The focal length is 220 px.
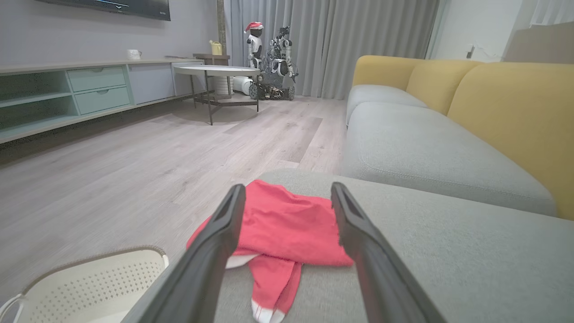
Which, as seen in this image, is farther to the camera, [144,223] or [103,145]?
[103,145]

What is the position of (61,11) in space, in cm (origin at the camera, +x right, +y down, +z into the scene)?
(-160.3, -113.1, 142.3)

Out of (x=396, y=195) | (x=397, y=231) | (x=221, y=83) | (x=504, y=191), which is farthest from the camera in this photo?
(x=221, y=83)

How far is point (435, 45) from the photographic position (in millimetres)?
2667

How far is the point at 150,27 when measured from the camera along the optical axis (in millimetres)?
2169

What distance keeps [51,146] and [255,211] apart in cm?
192.3

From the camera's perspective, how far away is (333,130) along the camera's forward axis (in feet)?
6.824

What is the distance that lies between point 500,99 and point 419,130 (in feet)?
1.423

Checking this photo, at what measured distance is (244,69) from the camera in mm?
2128

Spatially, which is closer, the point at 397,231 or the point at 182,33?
the point at 397,231

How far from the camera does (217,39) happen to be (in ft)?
10.365

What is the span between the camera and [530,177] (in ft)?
2.043

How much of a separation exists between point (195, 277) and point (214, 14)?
396.1 centimetres

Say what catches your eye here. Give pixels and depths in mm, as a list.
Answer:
- garment (287, 229): 296 mm
- round table (217, 72): 1878 mm
- basket (90, 283): 528 mm

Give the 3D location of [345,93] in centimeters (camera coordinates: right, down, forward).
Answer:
(96.5, -128.7, 359.8)

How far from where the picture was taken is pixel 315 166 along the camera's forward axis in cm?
138.2

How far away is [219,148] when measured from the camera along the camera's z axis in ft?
5.028

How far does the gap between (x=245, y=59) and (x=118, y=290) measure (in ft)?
12.601
